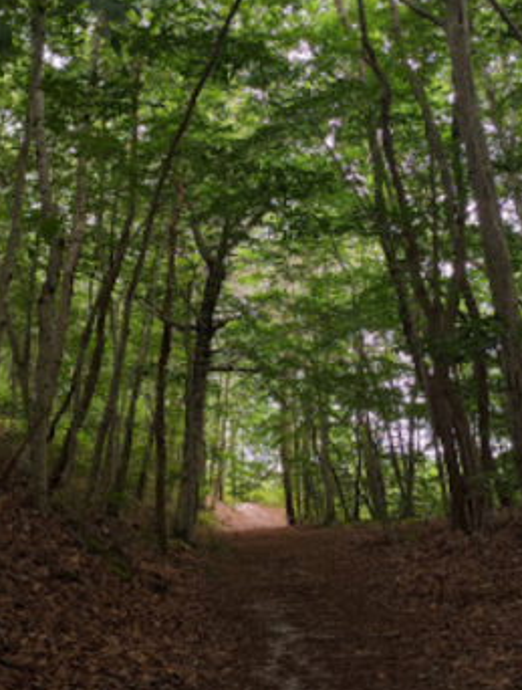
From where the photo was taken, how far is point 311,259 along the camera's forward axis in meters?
24.3

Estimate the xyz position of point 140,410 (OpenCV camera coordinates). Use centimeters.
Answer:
(-450, 241, 3080)

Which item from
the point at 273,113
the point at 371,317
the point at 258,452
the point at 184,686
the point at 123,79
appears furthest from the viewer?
the point at 258,452

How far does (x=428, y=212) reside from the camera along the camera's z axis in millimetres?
13721

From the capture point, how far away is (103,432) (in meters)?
12.6

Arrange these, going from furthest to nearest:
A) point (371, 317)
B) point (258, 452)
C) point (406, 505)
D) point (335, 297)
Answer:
1. point (258, 452)
2. point (335, 297)
3. point (406, 505)
4. point (371, 317)

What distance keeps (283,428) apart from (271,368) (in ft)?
47.7

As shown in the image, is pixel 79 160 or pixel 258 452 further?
pixel 258 452

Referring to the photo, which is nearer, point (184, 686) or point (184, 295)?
point (184, 686)

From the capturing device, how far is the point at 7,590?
8167mm

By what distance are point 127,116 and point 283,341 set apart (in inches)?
383

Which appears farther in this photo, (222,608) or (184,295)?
(184,295)

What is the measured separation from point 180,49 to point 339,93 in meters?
3.09

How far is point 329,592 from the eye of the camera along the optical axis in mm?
12926

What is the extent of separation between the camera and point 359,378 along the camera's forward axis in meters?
15.9

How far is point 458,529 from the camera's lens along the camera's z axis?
49.4 ft

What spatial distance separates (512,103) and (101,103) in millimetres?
6930

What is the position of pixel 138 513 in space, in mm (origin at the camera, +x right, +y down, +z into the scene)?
(-2905, 3971, 19697)

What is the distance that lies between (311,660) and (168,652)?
1530 mm

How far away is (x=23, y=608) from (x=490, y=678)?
171 inches

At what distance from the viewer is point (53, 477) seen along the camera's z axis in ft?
41.3

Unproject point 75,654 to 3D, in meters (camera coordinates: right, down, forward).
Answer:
(-1.68, 2.81, 7.64)

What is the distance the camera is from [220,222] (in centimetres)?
1645
